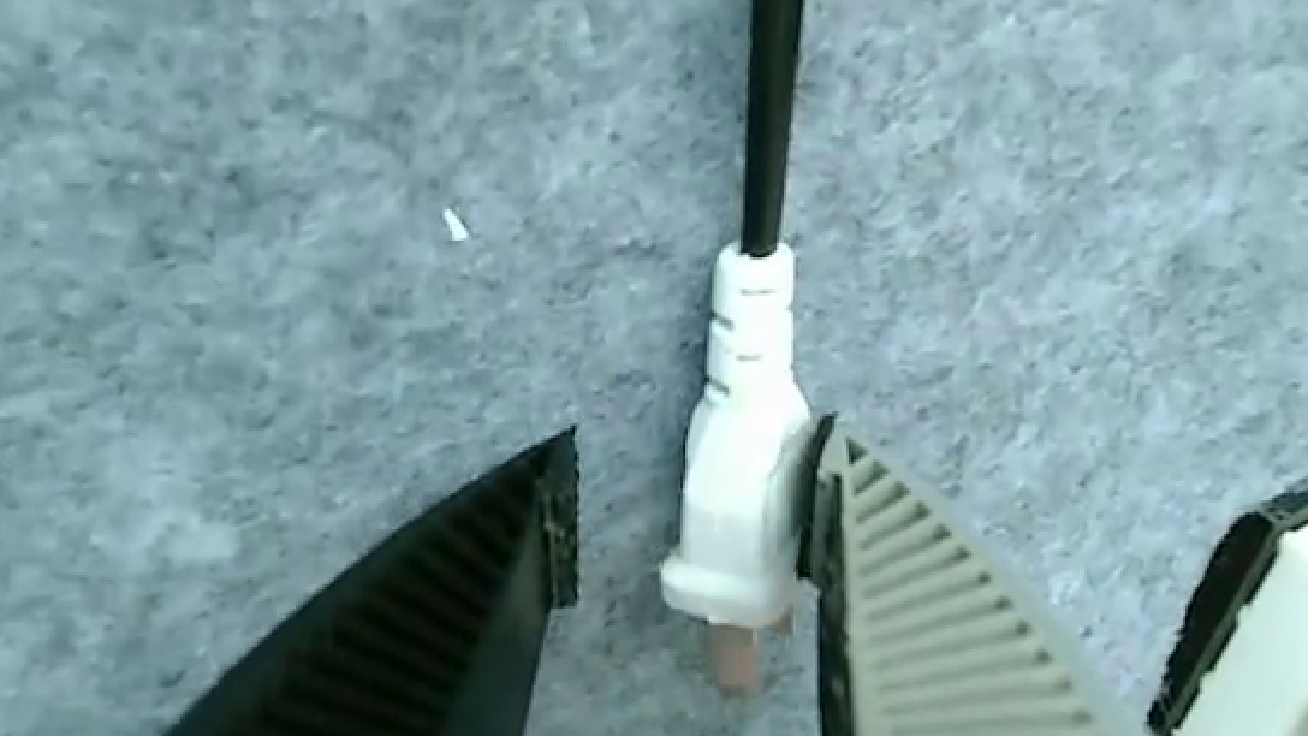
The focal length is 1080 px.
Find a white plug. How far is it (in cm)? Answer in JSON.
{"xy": [729, 576], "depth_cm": 12.6}
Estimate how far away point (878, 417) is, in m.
0.13
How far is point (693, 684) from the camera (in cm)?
14.9
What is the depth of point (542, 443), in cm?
11.9
